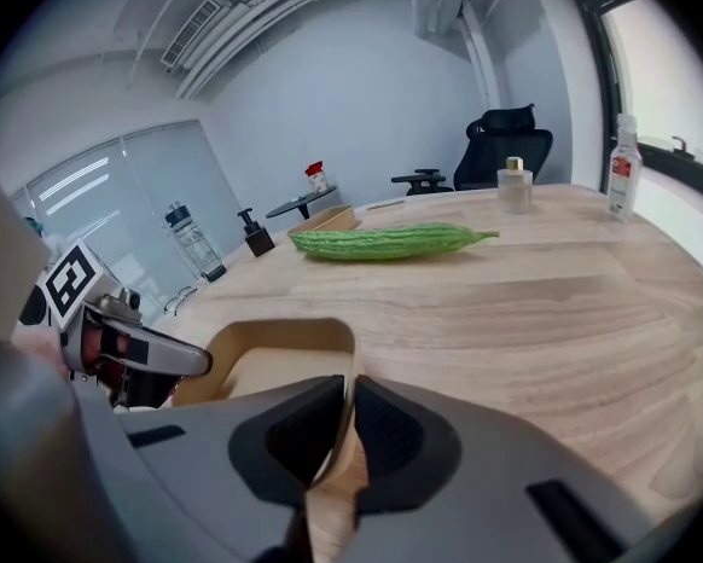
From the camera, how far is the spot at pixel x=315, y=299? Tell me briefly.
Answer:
Maybe 0.24 meters.
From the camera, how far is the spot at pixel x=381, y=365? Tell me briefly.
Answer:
Maybe 0.14 meters.
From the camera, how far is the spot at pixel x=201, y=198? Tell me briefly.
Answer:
Maybe 1.74 meters.
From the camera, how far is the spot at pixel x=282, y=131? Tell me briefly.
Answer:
Maybe 1.65 meters.
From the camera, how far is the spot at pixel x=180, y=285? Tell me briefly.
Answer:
Maybe 1.55 meters.
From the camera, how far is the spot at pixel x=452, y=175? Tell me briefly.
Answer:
Maybe 1.55 meters.
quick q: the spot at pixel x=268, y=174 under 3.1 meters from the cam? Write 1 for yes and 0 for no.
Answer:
1
